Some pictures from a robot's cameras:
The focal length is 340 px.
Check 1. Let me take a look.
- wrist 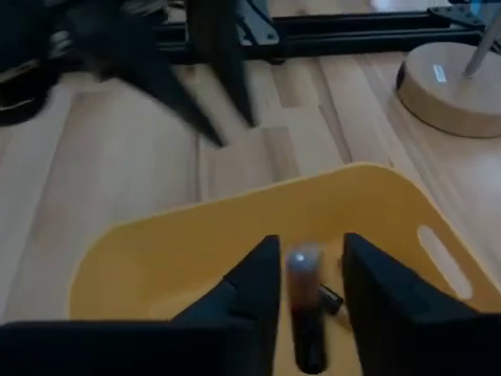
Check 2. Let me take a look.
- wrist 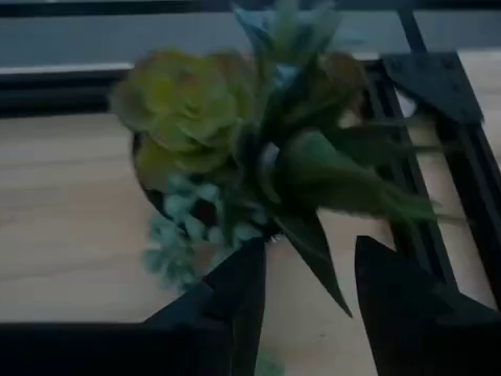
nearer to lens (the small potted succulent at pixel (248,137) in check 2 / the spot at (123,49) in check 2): The small potted succulent at pixel (248,137) in check 2
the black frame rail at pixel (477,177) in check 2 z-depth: 209 mm
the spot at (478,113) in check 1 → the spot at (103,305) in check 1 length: 365 mm
